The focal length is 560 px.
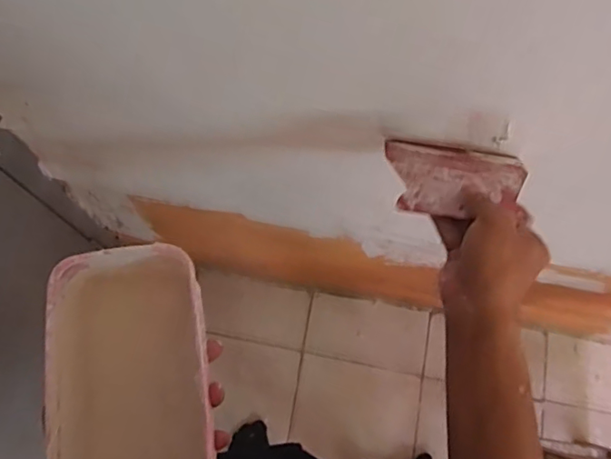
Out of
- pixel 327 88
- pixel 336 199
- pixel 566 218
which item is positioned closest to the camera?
pixel 327 88

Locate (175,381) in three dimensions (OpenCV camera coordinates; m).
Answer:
(-0.104, 0.120, 0.442)

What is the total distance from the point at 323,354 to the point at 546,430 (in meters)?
0.547

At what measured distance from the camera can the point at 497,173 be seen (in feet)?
1.599

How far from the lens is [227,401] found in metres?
1.290

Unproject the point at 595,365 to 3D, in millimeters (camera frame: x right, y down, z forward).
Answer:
(686, 323, 1370)

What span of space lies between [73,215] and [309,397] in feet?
2.321

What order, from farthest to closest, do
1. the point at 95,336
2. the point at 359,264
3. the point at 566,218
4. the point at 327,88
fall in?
1. the point at 359,264
2. the point at 566,218
3. the point at 327,88
4. the point at 95,336

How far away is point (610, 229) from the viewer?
26.00 inches

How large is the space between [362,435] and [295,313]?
0.321 m

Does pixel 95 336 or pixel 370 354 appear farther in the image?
pixel 370 354

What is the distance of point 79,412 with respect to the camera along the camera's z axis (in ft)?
1.382

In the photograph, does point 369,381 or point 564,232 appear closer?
point 564,232

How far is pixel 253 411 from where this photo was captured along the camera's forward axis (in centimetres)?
129.8

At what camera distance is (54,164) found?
0.777 metres

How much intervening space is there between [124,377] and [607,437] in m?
1.301

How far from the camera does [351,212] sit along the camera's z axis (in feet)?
2.661

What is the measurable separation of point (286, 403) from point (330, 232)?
0.604 meters

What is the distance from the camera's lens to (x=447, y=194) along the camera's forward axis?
1.508 feet

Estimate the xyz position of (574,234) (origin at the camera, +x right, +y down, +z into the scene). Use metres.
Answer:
(0.320, 0.005, 0.684)

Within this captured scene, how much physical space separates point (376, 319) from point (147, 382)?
0.990 metres

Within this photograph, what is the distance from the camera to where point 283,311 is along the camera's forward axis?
4.446ft

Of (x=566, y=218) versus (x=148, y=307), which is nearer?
(x=148, y=307)
